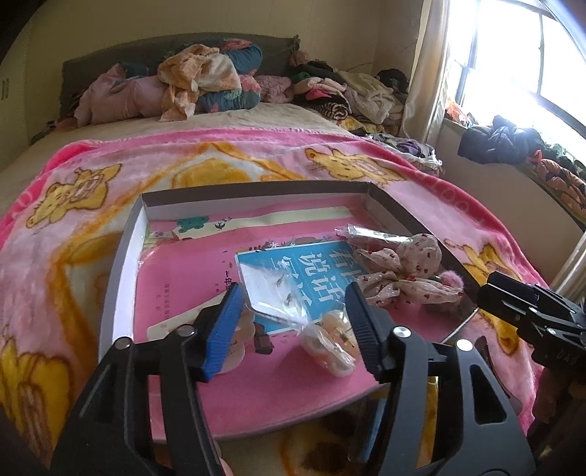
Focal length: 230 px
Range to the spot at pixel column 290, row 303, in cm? 15cm
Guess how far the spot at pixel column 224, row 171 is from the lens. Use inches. 14in
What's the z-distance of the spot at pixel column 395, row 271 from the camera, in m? 0.19m
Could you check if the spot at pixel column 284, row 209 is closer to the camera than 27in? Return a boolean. true
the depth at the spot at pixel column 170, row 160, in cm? 36cm
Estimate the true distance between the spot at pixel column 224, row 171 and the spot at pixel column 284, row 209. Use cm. 15cm
